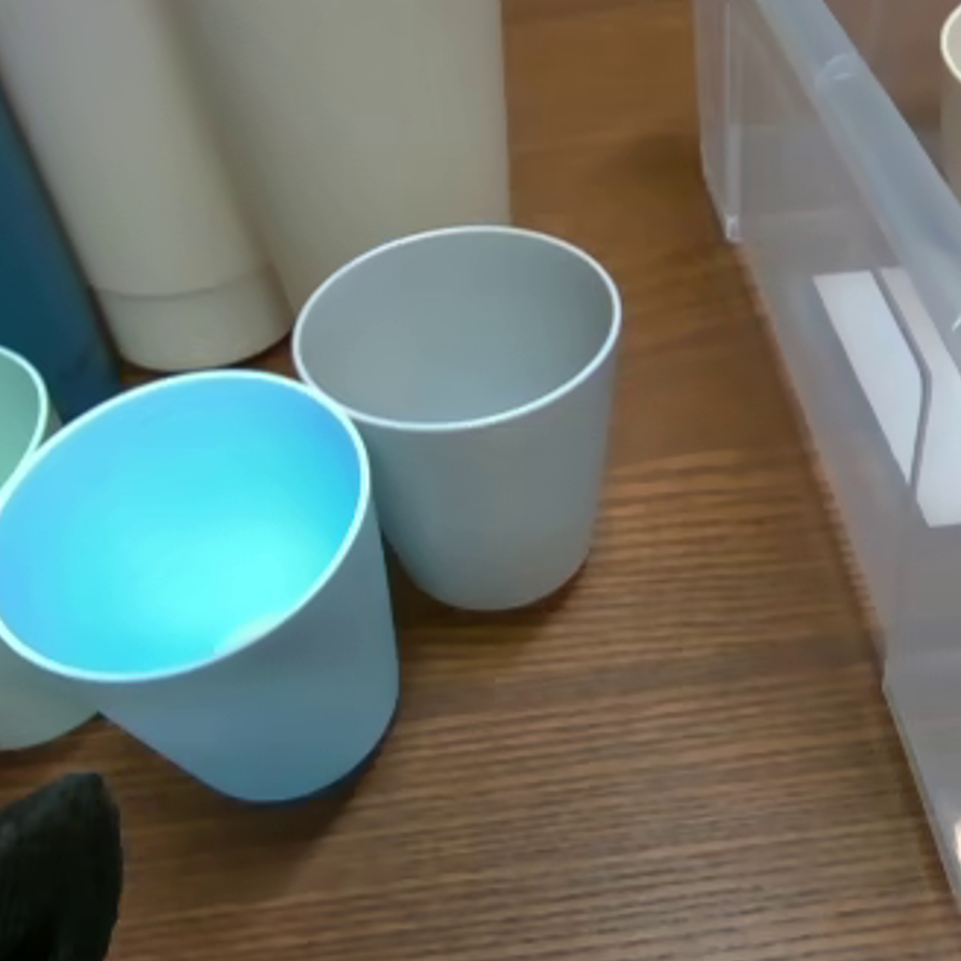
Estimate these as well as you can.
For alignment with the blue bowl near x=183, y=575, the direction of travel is left.
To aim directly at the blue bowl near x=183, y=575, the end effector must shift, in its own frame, down.
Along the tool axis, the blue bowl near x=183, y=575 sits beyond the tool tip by 127 mm.
